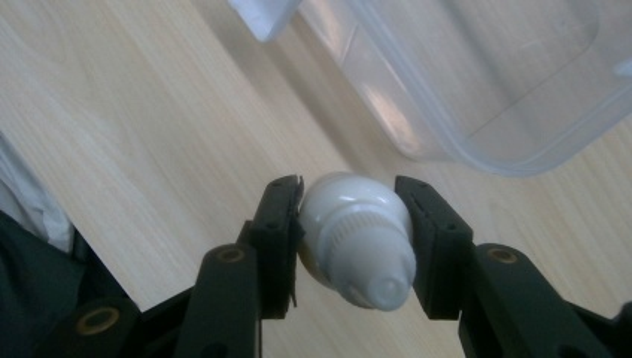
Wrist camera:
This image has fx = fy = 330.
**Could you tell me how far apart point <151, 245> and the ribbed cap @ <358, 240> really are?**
21 centimeters

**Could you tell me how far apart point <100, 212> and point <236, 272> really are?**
21 centimeters

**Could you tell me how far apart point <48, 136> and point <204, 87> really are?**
11 centimeters

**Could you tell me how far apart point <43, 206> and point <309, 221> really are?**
25 centimeters

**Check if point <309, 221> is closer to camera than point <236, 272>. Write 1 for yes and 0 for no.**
0

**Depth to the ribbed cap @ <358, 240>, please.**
7 centimeters

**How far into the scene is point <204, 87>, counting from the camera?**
23 centimeters

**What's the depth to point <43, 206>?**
24 centimeters

